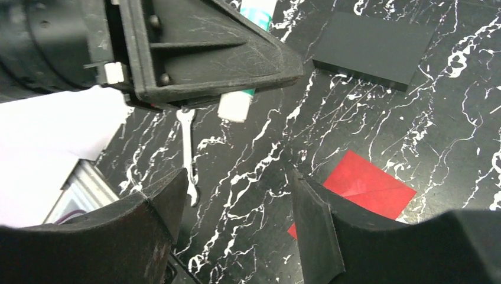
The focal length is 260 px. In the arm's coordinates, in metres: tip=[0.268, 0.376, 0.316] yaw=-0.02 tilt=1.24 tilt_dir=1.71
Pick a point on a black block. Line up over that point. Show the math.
Black block: pixel (371, 48)
Going straight down, the gripper lands at: (323, 210)
Offset right in the image ≈ 0.107 m
Offset up in the image ≈ 0.246 m
Image right, in the arm's axes = (cos(yaw), sin(yaw)) = (cos(-0.02), sin(-0.02)) = (1.000, -0.020)
Image up, in the arm's axes = (-sin(yaw), cos(yaw)) = (0.020, 1.000)
Move = offset right × image right + offset up × image up = 0.107 × (1.000, -0.020) + 0.246 × (0.020, 1.000) = (0.112, 0.244) m
New position = tip + move = (0.268, 0.376) + (0.112, 0.244) = (0.380, 0.620) m
Distance to move = √(0.112² + 0.244²) = 0.268 m
Lined up before moving (within 0.02 m)? 0.268 ≥ 0.02, so no
